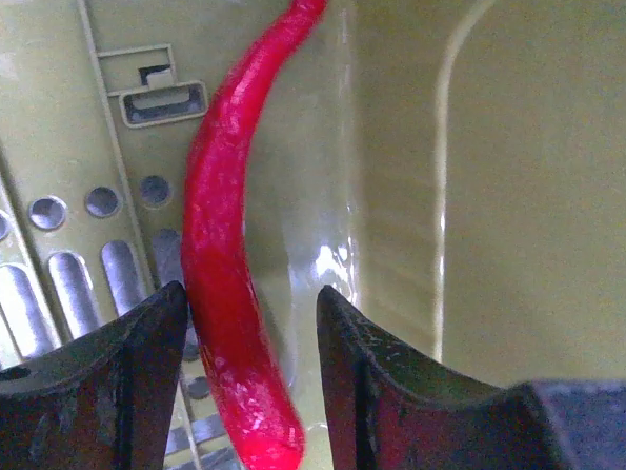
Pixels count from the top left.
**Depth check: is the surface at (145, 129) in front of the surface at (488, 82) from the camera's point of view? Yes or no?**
No

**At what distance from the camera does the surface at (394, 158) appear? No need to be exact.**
14 centimetres

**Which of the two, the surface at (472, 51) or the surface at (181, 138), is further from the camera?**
The surface at (181, 138)

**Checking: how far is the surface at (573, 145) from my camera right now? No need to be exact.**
9 centimetres

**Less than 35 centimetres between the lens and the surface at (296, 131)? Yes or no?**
Yes

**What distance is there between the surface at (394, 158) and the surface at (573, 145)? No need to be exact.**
6 centimetres

